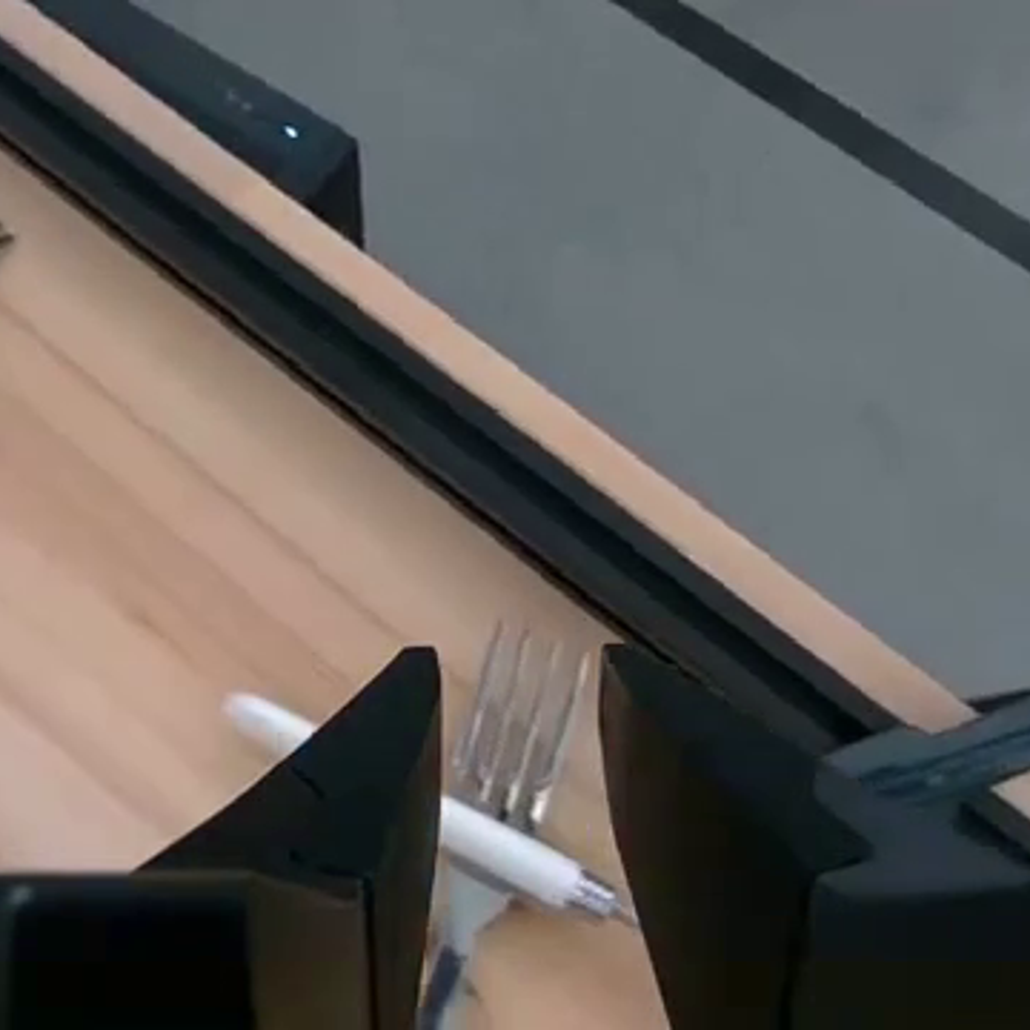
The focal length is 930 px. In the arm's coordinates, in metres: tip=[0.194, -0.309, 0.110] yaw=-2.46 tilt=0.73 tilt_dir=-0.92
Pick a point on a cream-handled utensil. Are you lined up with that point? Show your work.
Cream-handled utensil: at (522, 848)
Where the gripper would land if lowered straight down: (472, 778)
Error right in the picture: about 0.010 m
Error up in the picture: about -0.016 m
Picture right, in the arm's axes = (cos(yaw), sin(yaw)) = (cos(-2.46), sin(-2.46)) = (-0.777, -0.630)
Picture up, in the arm's axes = (-sin(yaw), cos(yaw)) = (0.630, -0.777)
Move = error right * picture right + error up * picture up = 0.010 * (-0.777, -0.630) + (-0.016) * (0.630, -0.777) = (-0.018, 0.006) m
Target = tip + move = (0.194, -0.309) + (-0.018, 0.006) = (0.176, -0.303) m
Distance to move = sqrt((-0.018)^2 + 0.006^2) = 0.019 m
Lined up (within 0.02 m)? 0.019 < 0.02, so yes
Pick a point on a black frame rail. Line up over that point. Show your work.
Black frame rail: at (479, 430)
Where the gripper would land if lowered straight down: (472, 778)
Error right in the picture: about 0.001 m
Error up in the picture: about 0.081 m
Picture right, in the arm's axes = (cos(yaw), sin(yaw)) = (cos(-2.46), sin(-2.46)) = (-0.777, -0.630)
Picture up, in the arm's axes = (-sin(yaw), cos(yaw)) = (0.630, -0.777)
Move = error right * picture right + error up * picture up = 0.001 * (-0.777, -0.630) + 0.081 * (0.630, -0.777) = (0.050, -0.064) m
Target = tip + move = (0.194, -0.309) + (0.050, -0.064) = (0.244, -0.373) m
Distance to move = sqrt(0.050^2 + (-0.064)^2) = 0.081 m
Lined up before moving (within 0.02 m)? 0.081 >= 0.02, so no
